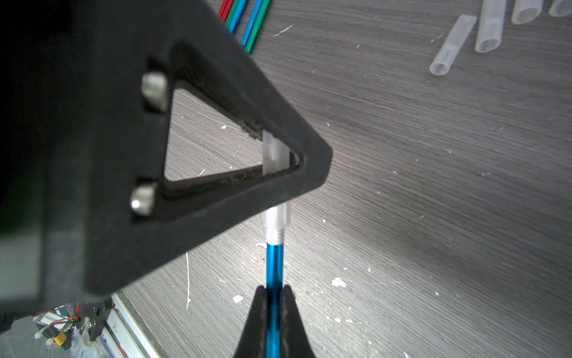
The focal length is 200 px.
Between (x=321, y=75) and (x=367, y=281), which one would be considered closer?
(x=367, y=281)

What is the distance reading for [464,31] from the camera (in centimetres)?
15.1

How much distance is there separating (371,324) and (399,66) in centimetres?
19.8

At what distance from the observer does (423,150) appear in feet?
0.51

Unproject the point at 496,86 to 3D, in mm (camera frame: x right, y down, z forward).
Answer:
(156, -62, 141)

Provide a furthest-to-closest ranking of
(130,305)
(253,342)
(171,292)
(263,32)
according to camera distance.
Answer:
(130,305) → (171,292) → (263,32) → (253,342)

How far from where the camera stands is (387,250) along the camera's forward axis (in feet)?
0.52

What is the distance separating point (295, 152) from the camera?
6.8cm

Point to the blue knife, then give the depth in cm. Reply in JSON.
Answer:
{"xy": [275, 263], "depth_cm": 7.8}

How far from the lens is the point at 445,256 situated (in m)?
0.14

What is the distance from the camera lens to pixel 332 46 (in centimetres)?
19.3

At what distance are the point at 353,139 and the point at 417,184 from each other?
60 millimetres

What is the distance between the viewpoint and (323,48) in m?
0.20

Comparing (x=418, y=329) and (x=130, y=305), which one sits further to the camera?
(x=130, y=305)

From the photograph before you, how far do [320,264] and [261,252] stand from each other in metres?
0.06

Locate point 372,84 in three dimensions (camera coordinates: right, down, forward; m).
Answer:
(0.085, -0.078, 0.175)

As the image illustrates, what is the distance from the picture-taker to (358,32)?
7.24 inches

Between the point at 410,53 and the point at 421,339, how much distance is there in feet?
0.68
